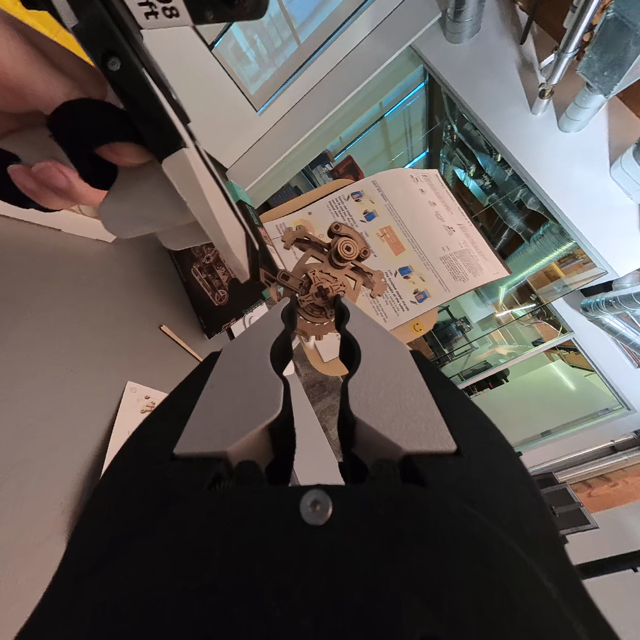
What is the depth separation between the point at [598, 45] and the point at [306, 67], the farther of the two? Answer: 112 cm
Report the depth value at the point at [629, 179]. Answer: 197 cm
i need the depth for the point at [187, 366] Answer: 38 cm
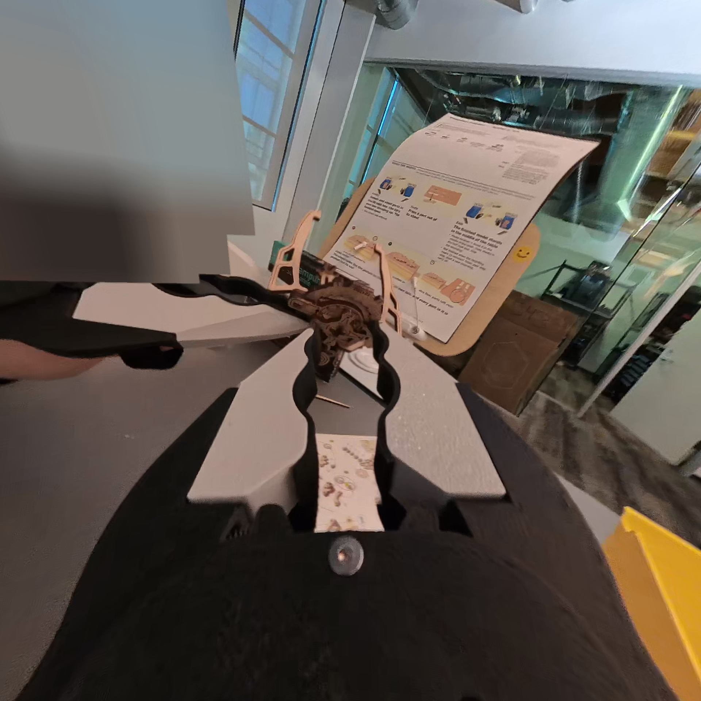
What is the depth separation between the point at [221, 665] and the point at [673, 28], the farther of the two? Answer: 171 cm
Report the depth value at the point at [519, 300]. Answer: 245 cm
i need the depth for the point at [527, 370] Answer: 246 cm
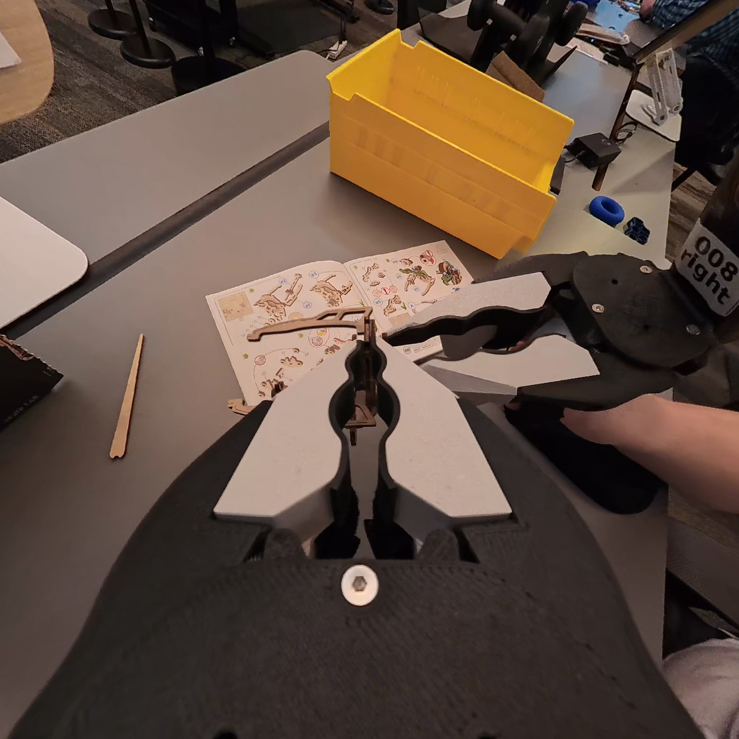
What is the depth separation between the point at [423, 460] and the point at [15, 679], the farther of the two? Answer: 10 cm
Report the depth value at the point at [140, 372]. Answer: 26 cm
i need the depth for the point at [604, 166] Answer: 70 cm
